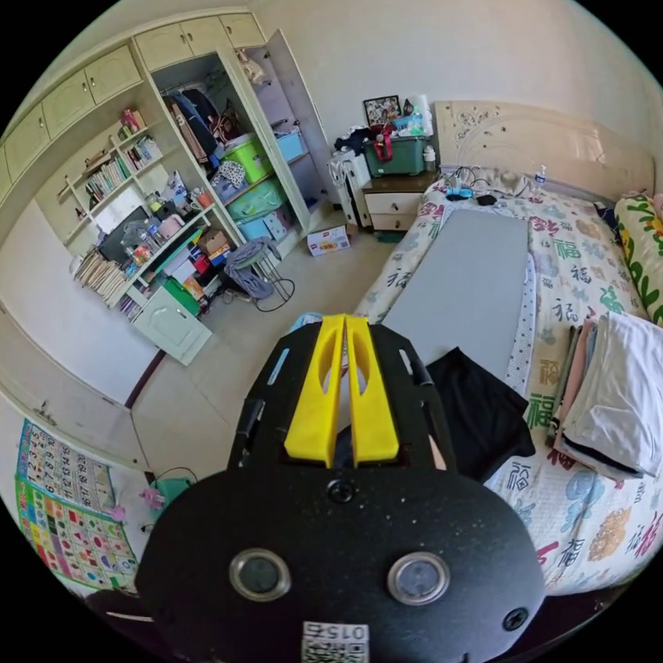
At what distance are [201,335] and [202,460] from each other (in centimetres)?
109.5

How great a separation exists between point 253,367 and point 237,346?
308 mm

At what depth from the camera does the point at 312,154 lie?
1.956m

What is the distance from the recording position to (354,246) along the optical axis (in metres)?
1.941

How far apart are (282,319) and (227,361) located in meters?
0.571

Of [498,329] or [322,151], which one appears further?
[322,151]

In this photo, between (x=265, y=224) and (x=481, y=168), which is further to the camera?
(x=265, y=224)

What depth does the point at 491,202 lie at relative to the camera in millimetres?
966

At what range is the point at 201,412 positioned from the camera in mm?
1458

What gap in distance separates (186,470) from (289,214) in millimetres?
2535

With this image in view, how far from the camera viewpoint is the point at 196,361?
181.3cm

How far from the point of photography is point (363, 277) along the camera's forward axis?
1670mm

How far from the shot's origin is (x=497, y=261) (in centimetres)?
73.4

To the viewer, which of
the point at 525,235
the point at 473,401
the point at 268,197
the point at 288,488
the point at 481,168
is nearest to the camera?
the point at 288,488

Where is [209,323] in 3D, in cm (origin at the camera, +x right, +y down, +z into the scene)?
(-125.5, -7.3, 208.6)

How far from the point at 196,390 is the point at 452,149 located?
9.266ft

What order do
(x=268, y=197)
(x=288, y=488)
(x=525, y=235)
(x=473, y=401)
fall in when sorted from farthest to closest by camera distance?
1. (x=268, y=197)
2. (x=525, y=235)
3. (x=473, y=401)
4. (x=288, y=488)

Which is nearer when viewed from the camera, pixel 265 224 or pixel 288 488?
pixel 288 488

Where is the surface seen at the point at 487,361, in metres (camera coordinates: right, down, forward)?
(0.461, 0.092, 0.550)

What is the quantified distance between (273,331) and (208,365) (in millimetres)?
671

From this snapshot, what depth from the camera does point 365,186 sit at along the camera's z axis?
1571 millimetres

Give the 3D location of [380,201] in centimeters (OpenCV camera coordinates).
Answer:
(37.6, -101.6, 152.5)

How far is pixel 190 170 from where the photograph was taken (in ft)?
4.267
